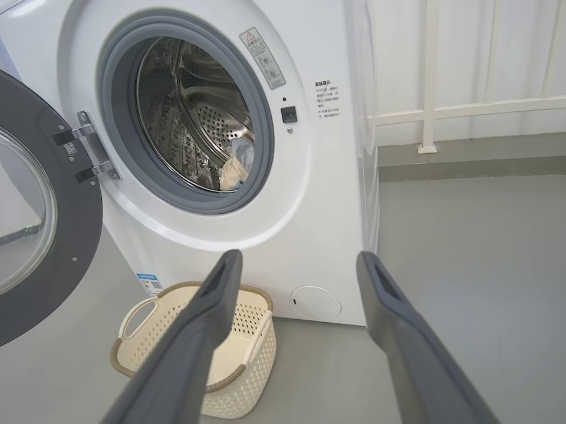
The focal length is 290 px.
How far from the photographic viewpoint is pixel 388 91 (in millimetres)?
1006

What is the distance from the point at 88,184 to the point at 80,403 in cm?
43.6

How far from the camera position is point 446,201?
0.935 meters

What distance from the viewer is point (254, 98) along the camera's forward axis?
1.324 ft

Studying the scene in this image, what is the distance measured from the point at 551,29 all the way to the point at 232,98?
987 mm

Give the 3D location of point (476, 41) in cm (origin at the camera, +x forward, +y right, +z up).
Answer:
(90.4, 62.9, 55.6)

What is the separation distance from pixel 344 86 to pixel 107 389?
71.4 centimetres

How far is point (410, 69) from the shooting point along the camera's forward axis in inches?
37.40

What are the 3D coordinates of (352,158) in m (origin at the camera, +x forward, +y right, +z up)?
(0.394, 0.094, 0.073)

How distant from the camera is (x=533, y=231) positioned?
2.369 feet

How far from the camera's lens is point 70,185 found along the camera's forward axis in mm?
495

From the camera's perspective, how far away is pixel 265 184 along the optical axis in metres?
0.479

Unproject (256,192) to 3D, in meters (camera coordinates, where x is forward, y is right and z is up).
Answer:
(0.503, -0.046, 0.033)

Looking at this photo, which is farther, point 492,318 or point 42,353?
point 42,353

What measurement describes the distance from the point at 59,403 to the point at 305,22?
0.809 metres

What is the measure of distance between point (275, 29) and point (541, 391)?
63.5 centimetres

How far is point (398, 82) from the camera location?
0.982m

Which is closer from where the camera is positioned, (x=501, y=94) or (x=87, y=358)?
(x=87, y=358)

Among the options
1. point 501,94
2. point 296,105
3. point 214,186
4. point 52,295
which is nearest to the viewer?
point 296,105

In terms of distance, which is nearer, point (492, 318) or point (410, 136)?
point (492, 318)

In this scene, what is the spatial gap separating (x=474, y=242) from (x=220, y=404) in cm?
69.5

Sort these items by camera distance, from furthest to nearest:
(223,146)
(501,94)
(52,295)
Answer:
(501,94) → (223,146) → (52,295)

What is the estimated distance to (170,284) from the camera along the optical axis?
687 mm
